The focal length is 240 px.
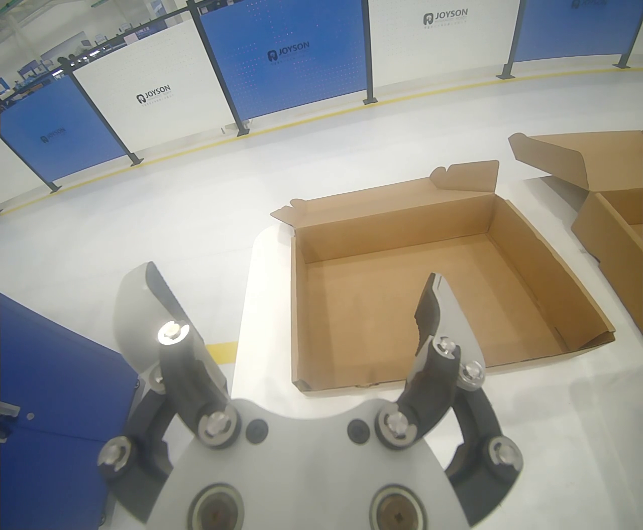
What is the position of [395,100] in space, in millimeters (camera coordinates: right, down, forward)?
(946, -1876, 2673)

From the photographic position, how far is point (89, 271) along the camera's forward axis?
6.029 feet

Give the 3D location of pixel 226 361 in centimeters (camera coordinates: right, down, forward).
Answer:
(-41.7, 46.8, 115.5)

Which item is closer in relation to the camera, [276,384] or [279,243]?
[276,384]

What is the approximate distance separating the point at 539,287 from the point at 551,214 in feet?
0.626

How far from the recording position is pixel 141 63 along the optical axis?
2.391 m

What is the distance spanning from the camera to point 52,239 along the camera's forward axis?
235.5cm

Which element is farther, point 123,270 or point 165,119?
point 165,119

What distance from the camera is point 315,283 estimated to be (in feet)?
1.279

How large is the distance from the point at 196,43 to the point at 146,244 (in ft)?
7.022

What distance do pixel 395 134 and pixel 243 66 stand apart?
1.793 m

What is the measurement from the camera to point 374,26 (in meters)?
2.220

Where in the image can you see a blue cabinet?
(50, 377)

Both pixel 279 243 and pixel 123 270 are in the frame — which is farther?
pixel 123 270

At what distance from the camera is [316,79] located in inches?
102.77

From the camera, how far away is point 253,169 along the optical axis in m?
2.315

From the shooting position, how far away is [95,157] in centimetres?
315.8

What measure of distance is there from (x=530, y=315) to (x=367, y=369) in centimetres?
21.5
